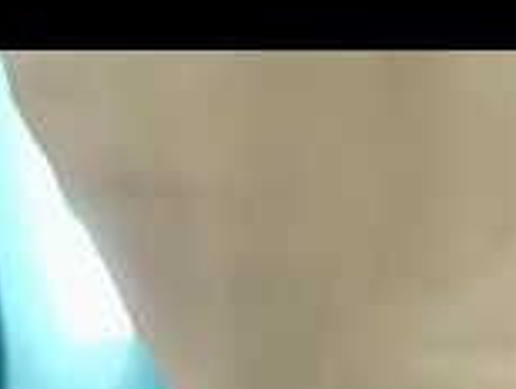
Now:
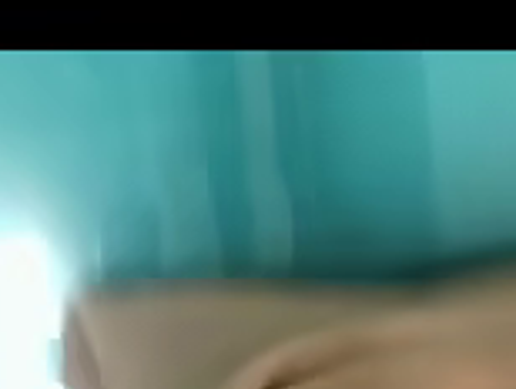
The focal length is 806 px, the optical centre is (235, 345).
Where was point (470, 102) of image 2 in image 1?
out of view
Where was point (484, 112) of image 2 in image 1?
out of view
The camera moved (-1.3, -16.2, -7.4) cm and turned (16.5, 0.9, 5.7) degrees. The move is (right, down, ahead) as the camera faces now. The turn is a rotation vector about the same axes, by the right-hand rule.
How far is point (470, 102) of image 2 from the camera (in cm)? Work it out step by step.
Same point in image 1: out of view, so can't triangulate
Depth ≈ 28.2 cm
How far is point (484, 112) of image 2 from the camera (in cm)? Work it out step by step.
Same point in image 1: out of view, so can't triangulate
Depth ≈ 28.3 cm
